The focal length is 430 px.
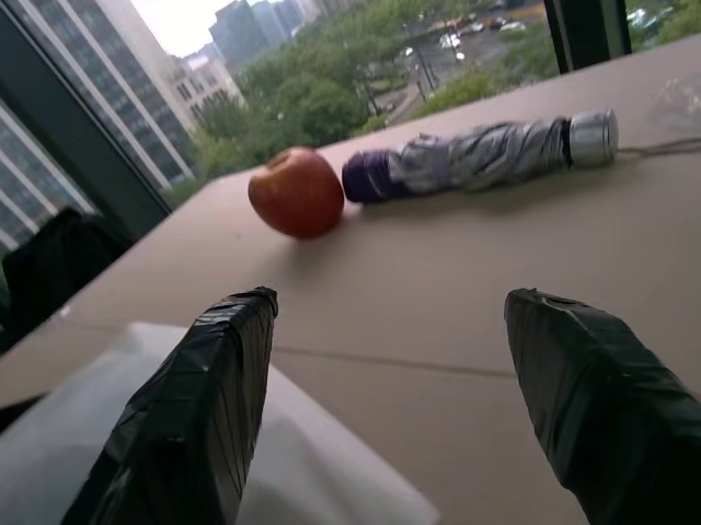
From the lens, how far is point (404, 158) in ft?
1.27

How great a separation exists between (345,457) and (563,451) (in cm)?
13.7

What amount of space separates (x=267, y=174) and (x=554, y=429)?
15.21 inches

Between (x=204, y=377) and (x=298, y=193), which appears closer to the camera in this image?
(x=204, y=377)

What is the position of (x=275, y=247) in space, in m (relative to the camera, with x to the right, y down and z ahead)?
(-0.075, -0.017, 0.462)

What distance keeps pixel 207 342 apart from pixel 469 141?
322 mm

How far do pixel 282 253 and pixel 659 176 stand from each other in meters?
0.32

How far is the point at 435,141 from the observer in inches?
14.81

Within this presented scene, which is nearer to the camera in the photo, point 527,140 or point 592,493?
point 592,493

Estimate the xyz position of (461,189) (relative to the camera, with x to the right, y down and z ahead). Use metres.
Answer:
(0.096, -0.061, 0.355)

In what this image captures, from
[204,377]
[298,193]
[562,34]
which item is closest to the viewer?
[204,377]

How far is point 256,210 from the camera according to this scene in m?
0.44

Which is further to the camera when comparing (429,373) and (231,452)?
(429,373)

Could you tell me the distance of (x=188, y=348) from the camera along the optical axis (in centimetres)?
6.9

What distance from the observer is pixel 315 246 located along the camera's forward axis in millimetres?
418

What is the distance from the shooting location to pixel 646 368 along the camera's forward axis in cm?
6.1

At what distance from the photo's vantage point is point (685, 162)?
9.93 inches

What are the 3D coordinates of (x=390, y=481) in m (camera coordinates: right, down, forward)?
(0.018, 0.089, 0.174)

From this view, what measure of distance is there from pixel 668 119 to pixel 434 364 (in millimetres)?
243

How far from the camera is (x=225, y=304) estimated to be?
0.278 feet

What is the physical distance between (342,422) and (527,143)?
0.781ft

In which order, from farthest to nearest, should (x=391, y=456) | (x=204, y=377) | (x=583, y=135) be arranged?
(x=583, y=135)
(x=391, y=456)
(x=204, y=377)

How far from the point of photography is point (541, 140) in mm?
310
